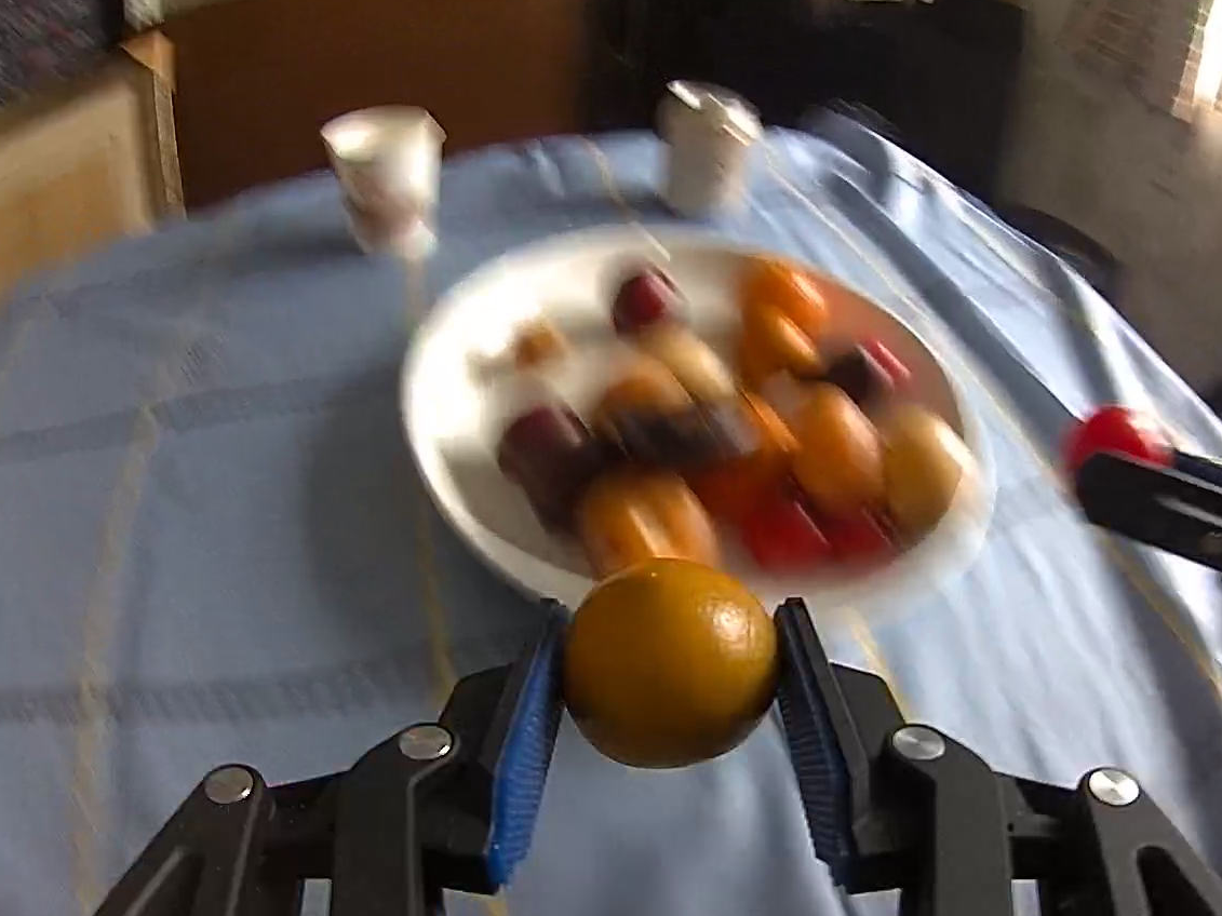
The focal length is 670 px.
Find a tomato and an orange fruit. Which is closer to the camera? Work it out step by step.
Tomato: at (1131, 432), depth ≈ 13.6 cm
Orange fruit: at (669, 651), depth ≈ 9.8 cm
Depths: 9.8 < 13.6
Closer to the camera: orange fruit
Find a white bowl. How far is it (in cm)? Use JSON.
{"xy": [459, 403], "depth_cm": 28.0}
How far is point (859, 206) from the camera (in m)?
0.512
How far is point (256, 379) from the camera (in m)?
0.308
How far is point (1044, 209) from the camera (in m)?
1.413
